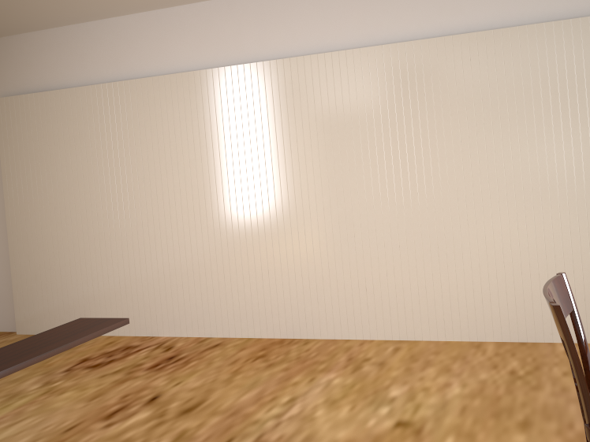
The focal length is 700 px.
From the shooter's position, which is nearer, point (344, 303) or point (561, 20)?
point (561, 20)

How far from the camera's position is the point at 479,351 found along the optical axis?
426cm

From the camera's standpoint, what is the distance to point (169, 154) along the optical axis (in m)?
5.18

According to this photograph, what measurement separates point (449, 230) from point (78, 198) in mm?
2918

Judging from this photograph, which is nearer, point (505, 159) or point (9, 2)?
point (505, 159)

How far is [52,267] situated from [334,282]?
2.40m

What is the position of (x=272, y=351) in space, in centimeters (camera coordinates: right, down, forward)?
(-14, 86, 470)

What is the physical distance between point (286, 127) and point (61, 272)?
2.27m

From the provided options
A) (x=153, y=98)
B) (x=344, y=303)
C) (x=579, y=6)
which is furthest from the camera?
(x=153, y=98)

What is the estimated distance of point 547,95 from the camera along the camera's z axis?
409cm

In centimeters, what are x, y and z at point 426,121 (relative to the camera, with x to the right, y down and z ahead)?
(84, -64, 440)

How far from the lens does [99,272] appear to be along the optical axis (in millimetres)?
5562

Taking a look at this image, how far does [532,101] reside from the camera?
13.5 feet

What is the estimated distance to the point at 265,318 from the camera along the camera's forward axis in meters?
5.04

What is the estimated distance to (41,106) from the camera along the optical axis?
560 cm

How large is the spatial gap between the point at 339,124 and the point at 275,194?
68 centimetres

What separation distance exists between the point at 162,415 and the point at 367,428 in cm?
112

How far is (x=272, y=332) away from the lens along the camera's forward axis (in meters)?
5.03

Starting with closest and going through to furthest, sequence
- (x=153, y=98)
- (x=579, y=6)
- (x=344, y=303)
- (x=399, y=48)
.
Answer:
1. (x=579, y=6)
2. (x=399, y=48)
3. (x=344, y=303)
4. (x=153, y=98)

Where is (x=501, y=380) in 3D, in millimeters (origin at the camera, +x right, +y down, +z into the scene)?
(1094, 841, 3733)

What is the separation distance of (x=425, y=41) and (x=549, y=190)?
1208mm

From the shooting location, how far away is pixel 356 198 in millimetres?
4656
